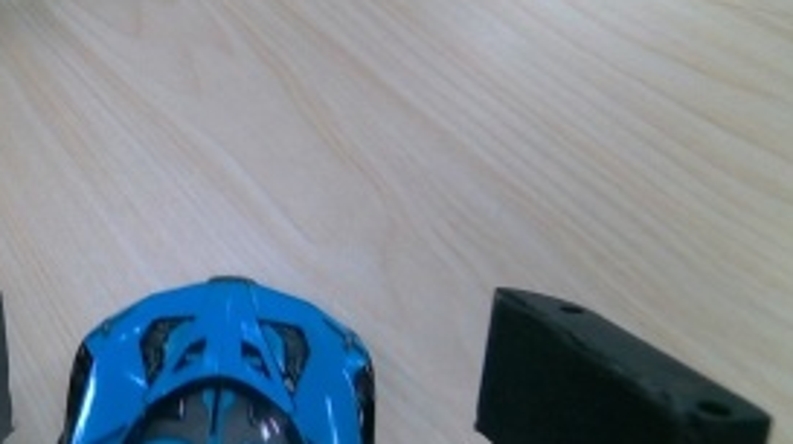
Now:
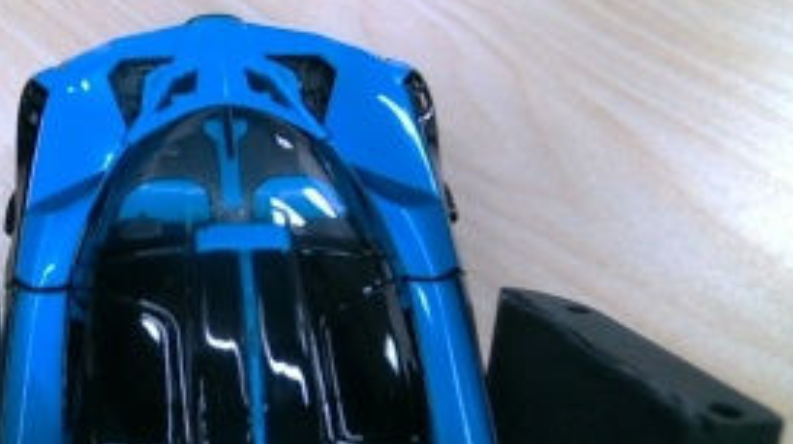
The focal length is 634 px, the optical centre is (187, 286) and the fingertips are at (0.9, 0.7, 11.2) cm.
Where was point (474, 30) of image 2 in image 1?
[474, 269]
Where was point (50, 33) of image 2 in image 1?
[139, 233]
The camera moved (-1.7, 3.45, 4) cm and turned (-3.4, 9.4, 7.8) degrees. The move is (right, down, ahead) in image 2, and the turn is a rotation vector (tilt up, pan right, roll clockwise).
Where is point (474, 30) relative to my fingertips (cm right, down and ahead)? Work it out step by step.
Same point in image 1: (474, 269)
Lens distortion: small
Without the rotation = (474, 269) rotated by (3.4, -9.4, -7.8) degrees = (351, 203)
Shift in y = 203 − 30 = 173 px
Pixels from centre = 203 − 286 = -83 px
Depth = (focal length × move down − pixels from centre × move ahead) / shift = (634 × 3.45 − (-83) × 4) / 173 = (2187.3 − (-332)) / 173 = 2519.3 / 173 = 14.6 cm
Right of the camera = (x − centre x) × depth / focal length = (474 − 187) × 14.6 / 634 = 6.6 cm
Down from the camera = (y − centre y) × depth / focal length = (30 − 286) × 14.6 / 634 = -5.9 cm
Offset = (right, down, depth) − fingertips = (6.6, -5.9, 14.6) − (0.9, 0.7, 11.2) = (5.7, -6.6, 3.4) cm
Is that point where the fingertips would close? no
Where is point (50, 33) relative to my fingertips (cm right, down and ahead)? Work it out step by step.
Same point in image 1: (139, 233)
Lens distortion: small
Without the rotation = (139, 233) rotated by (3.4, -9.4, -7.8) degrees = (22, 207)
Shift in y = 207 − 33 = 174 px
Pixels from centre = 207 − 286 = -79 px
Depth = (focal length × move down − pixels from centre × move ahead) / shift = (634 × 3.45 − (-79) × 4) / 174 = (2187.3 − (-316)) / 174 = 2503.3 / 174 = 14.4 cm
Right of the camera = (x − centre x) × depth / focal length = (50 − 187) × 14.4 / 634 = -3.1 cm
Down from the camera = (y − centre y) × depth / focal length = (33 − 286) × 14.4 / 634 = -5.7 cm
Offset = (right, down, depth) − fingertips = (-3.1, -5.7, 14.4) − (0.9, 0.7, 11.2) = (-4.0, -6.4, 3.2) cm
Is that point where the fingertips would close? no
